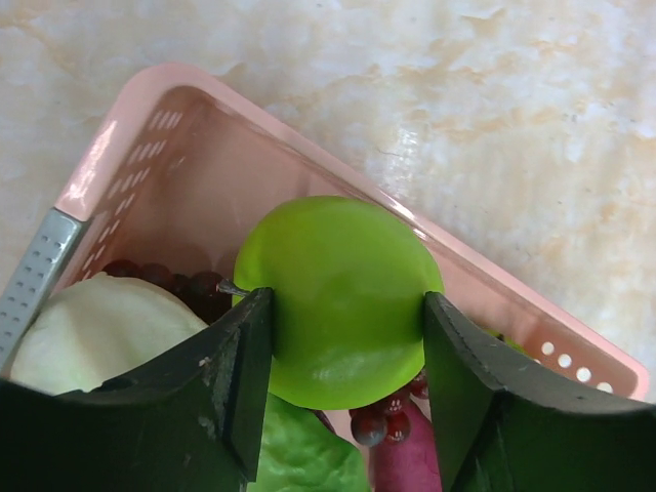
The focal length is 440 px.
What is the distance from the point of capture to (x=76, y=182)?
149 mm

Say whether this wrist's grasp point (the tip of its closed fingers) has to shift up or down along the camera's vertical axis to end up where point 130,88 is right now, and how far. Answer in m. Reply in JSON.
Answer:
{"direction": "up", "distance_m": 0.070}

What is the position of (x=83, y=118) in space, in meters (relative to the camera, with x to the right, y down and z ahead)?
(-0.118, -0.062, 0.218)

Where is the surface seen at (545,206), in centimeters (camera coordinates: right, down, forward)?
(14.4, -2.6, 28.6)

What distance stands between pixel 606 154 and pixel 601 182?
0.019m

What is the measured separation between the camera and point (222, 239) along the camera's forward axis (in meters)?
0.244

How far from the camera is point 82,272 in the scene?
19.9 cm

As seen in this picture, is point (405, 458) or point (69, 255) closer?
point (69, 255)

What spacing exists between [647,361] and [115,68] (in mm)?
428

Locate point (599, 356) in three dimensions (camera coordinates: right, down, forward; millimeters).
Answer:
(152, 62, 240)

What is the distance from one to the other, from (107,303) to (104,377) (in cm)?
2.9

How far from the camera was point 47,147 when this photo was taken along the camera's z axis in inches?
8.61

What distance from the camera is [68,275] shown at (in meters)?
0.174

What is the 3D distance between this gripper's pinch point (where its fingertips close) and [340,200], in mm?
35

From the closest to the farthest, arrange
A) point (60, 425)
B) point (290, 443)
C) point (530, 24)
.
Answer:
point (60, 425) < point (290, 443) < point (530, 24)

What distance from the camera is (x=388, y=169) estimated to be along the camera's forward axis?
0.843ft

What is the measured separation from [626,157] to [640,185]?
0.99 inches

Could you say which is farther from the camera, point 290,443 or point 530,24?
point 530,24

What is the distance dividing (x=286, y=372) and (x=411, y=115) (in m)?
0.170

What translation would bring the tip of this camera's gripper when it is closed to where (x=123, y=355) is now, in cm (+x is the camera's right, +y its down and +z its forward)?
(-7.6, 1.8, 0.4)

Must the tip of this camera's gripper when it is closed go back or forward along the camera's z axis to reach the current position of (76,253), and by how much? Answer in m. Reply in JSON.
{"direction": "forward", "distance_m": 0.020}

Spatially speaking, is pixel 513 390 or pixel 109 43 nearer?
pixel 513 390

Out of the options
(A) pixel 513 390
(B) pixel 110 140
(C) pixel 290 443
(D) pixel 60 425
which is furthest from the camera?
(C) pixel 290 443

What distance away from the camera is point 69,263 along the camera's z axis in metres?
0.167

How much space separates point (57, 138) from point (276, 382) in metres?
0.167

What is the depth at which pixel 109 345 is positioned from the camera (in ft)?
0.499

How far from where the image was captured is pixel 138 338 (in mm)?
159
